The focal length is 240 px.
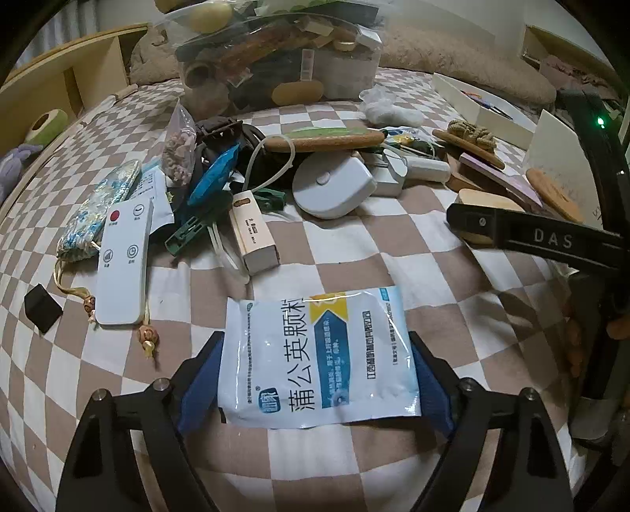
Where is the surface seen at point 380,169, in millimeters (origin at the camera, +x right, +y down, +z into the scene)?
(55, -83, 179)

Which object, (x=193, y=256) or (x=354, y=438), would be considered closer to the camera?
(x=354, y=438)

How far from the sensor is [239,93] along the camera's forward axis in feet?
0.937

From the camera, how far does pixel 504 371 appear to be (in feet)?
0.319

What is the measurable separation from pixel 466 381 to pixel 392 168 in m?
0.162

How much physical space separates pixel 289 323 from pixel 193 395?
52 millimetres

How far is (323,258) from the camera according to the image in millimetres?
143

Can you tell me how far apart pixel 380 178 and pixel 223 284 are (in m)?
0.137

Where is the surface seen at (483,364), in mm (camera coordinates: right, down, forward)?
(93, 51, 102)

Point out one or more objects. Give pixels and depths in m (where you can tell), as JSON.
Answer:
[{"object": "white remote", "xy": [124, 260], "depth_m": 0.114}, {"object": "clear container", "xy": [276, 59]}, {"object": "black cube", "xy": [41, 307]}, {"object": "white-and-blue medicine sachet", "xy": [319, 355], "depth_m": 0.099}]

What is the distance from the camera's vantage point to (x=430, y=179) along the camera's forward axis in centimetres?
18.6

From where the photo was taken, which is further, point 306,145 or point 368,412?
point 306,145

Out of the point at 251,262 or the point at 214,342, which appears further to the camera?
the point at 251,262

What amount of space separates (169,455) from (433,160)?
24.8cm

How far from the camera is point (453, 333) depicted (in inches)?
4.50

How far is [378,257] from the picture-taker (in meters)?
0.144

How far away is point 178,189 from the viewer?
163mm

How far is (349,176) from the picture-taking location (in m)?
0.146
